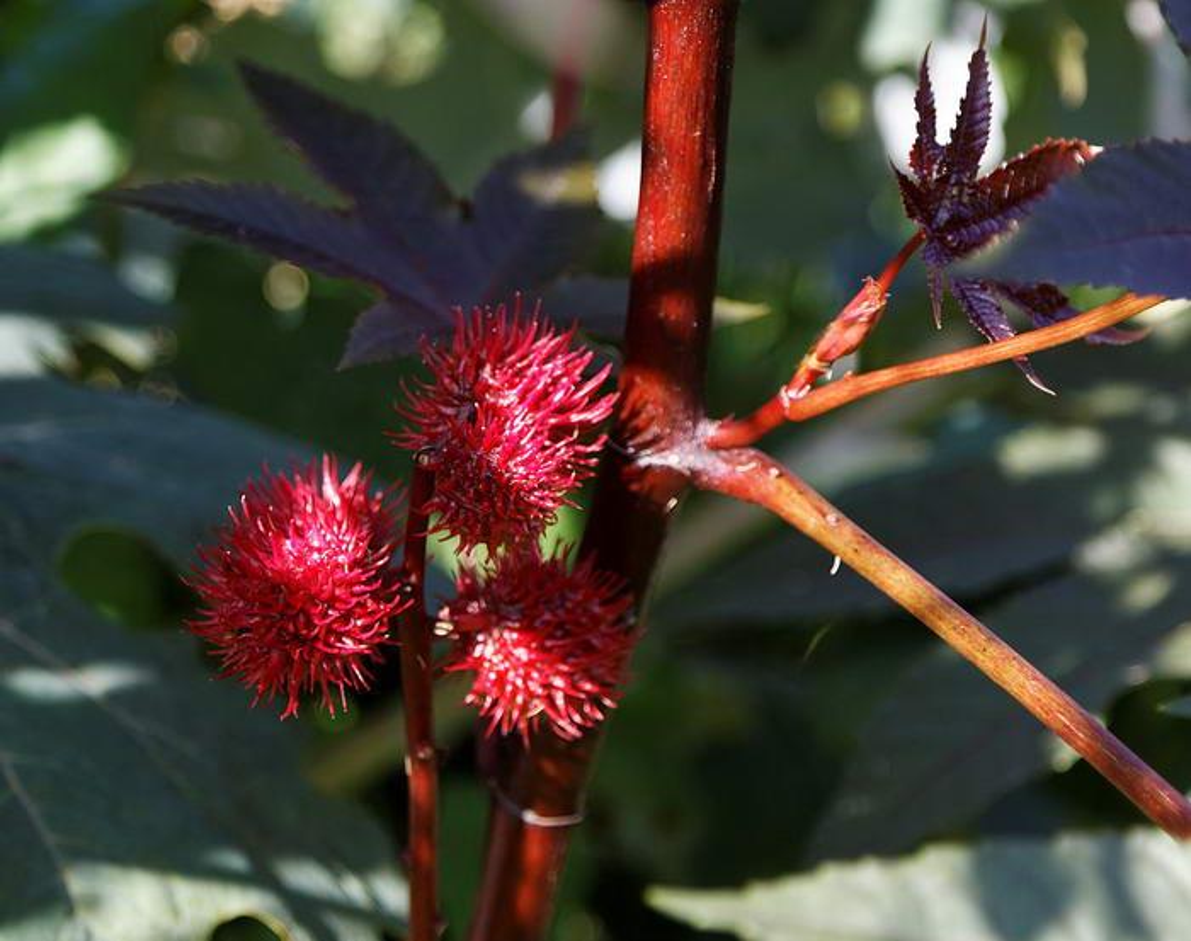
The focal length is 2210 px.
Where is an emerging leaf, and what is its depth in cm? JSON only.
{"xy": [982, 208], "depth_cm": 26.2}
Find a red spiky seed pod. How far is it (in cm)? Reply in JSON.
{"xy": [302, 586], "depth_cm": 26.4}
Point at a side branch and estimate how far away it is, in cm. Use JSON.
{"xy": [921, 373], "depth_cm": 26.0}
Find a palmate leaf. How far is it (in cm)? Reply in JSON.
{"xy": [398, 218], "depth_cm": 33.9}
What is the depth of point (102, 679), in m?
0.40
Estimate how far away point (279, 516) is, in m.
0.27
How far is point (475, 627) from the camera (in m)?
0.28
